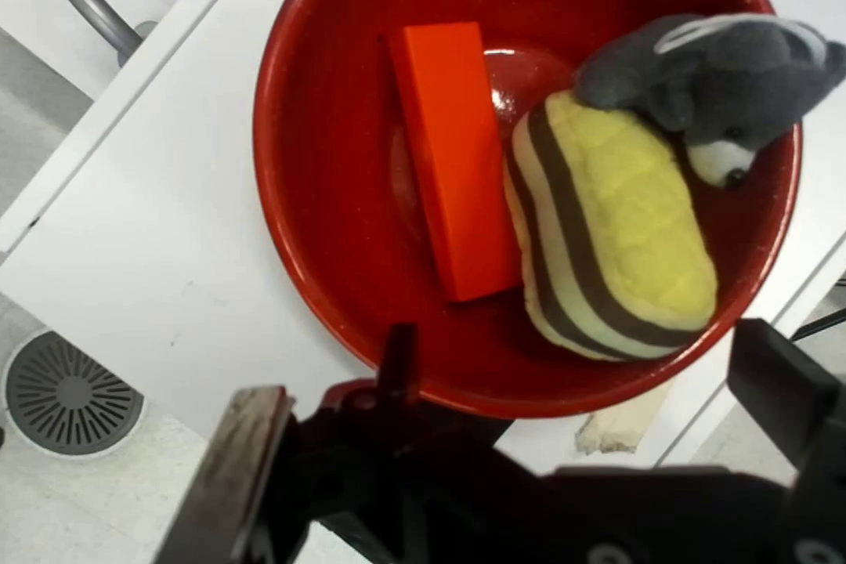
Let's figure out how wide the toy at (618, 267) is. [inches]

About 2.1 inches.

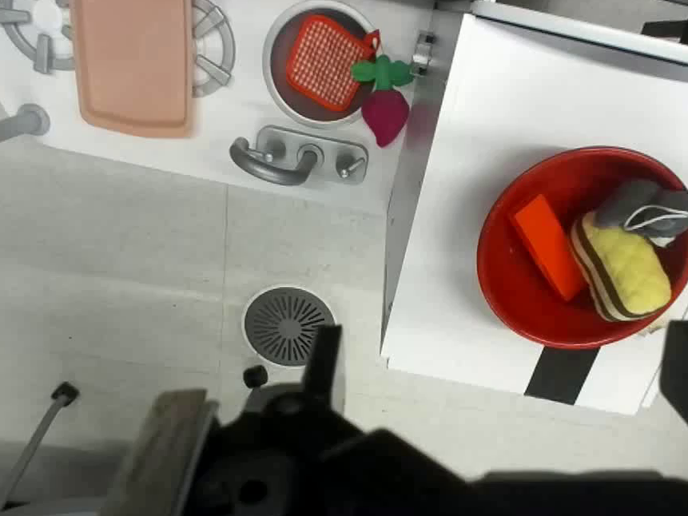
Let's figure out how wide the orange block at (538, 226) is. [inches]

About 1.3 inches.

